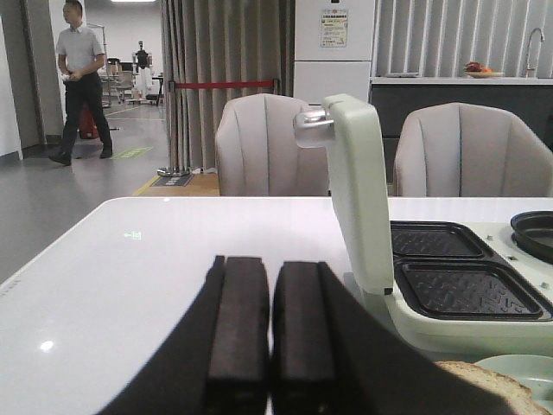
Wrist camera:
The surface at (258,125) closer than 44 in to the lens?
no

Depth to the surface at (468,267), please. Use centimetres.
47.9 cm

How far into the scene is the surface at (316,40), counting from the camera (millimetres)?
3171 mm

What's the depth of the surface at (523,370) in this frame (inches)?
14.9 in

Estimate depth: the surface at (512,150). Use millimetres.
1325 mm

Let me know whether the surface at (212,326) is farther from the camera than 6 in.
no

